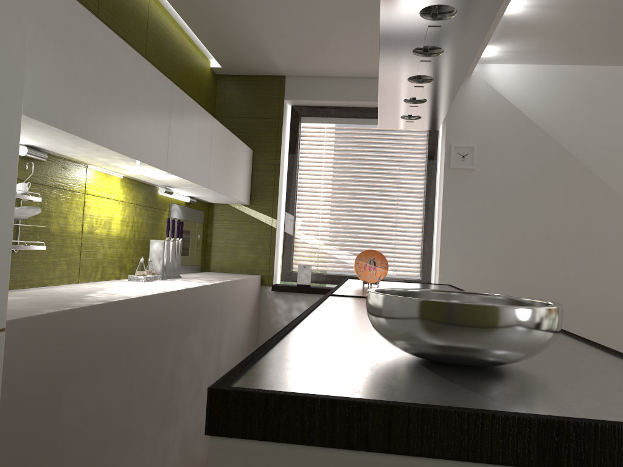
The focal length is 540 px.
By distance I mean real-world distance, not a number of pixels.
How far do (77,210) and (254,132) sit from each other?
2073mm

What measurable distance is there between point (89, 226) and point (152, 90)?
710 millimetres

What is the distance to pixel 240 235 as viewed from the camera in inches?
168

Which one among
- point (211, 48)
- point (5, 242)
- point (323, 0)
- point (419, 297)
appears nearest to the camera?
point (419, 297)

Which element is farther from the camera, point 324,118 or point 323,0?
point 324,118

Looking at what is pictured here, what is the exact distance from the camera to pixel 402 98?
7.74 feet

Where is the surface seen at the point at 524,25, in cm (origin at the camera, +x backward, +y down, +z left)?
(-330, -128, -130)

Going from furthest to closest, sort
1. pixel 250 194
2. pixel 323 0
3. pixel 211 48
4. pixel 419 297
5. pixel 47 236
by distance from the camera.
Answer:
pixel 250 194 > pixel 211 48 > pixel 323 0 > pixel 47 236 > pixel 419 297

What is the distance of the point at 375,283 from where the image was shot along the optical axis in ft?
9.28

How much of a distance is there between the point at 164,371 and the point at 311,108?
2703 millimetres

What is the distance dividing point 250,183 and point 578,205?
7.97 ft

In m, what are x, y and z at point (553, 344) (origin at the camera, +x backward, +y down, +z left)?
(-1.13, 0.23, -0.51)

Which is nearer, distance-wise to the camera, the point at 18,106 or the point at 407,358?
the point at 407,358

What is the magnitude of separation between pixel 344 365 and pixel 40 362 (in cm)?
103

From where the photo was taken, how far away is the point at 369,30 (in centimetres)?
331

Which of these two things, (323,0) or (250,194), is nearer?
(323,0)

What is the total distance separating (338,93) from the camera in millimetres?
4222

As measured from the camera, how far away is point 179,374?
2.51 meters

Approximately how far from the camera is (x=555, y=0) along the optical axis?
2.98 m

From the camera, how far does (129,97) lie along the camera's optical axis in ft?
7.05

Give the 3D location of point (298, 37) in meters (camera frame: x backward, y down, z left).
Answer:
(-3.48, -1.26, 0.08)

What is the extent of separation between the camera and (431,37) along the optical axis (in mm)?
1684

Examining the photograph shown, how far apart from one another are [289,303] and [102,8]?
2445mm
